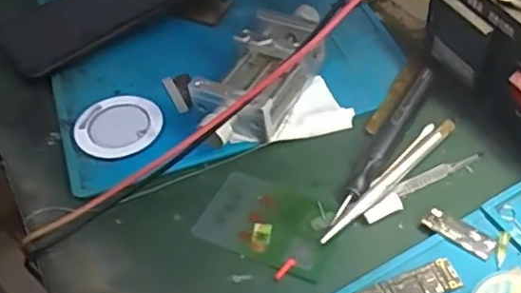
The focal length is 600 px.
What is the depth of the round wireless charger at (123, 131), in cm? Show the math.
Edges: (73, 126), (163, 126)
Physical size across the view ~ 6.2 cm
Size in pixels = 163 - 73 = 90 px
Depth = focal length * physical size / size in pixels = 600 * 6.2 / 90 = 41.3 cm
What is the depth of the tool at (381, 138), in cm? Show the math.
Edges: (429, 67), (334, 223)
Physical size across the view ~ 11.8 cm
Size in pixels = sqrt((429 - 334)**2 + (223 - 67)**2) = 183 px
Depth = focal length * physical size / size in pixels = 600 * 11.8 / 183 = 38.7 cm
